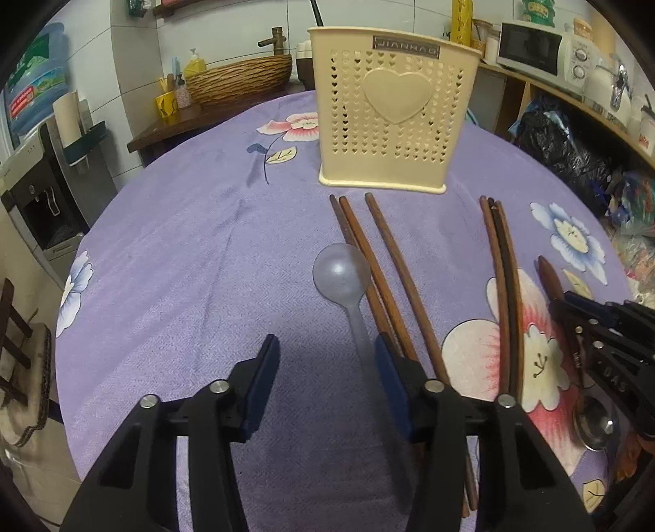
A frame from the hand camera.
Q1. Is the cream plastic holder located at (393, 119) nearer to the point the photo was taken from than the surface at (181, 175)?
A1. Yes.

